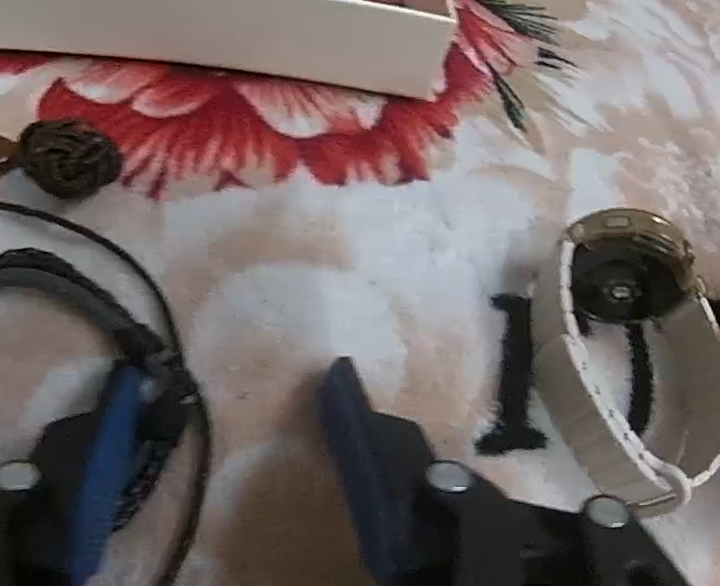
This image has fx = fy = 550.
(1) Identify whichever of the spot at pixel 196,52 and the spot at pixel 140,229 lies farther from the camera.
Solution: Given the spot at pixel 196,52 and the spot at pixel 140,229, the farther one from the lens is the spot at pixel 196,52.
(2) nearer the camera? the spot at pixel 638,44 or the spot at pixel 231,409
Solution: Between the spot at pixel 638,44 and the spot at pixel 231,409, the lens is nearest to the spot at pixel 231,409.
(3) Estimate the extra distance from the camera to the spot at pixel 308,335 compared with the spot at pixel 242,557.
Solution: The range offset of the spot at pixel 308,335 beyond the spot at pixel 242,557 is 0.032 m.
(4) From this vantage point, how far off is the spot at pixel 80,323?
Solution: From the look of it, the spot at pixel 80,323 is 0.116 m from the camera.
